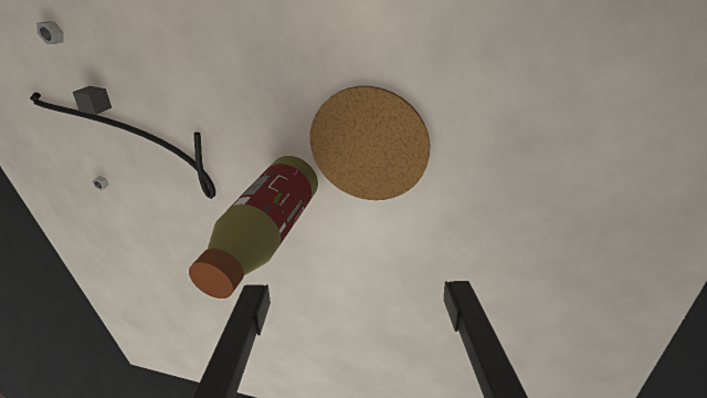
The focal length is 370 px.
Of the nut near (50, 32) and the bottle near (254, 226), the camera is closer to the bottle.
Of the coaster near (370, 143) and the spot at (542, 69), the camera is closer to the spot at (542, 69).
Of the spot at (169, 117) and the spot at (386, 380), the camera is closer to the spot at (169, 117).
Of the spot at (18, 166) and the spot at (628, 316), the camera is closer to the spot at (628, 316).
